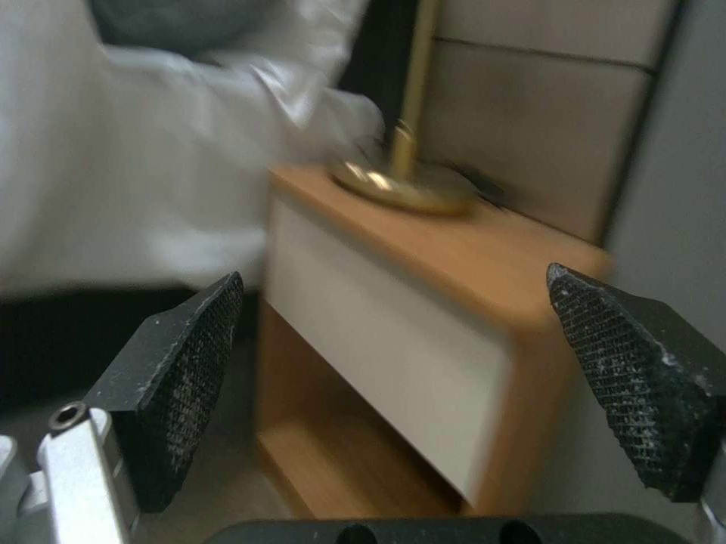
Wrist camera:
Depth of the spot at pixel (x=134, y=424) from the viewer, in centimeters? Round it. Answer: 7 cm.
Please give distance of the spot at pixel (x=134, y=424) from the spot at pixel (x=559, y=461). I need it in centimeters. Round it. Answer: Approximately 53 cm.
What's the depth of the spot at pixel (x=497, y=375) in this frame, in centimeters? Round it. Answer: Estimated at 26 cm.
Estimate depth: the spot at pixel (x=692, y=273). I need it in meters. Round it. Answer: It's about 0.36 m away.
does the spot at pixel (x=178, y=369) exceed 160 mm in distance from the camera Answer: No.
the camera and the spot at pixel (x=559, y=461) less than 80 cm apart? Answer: Yes.
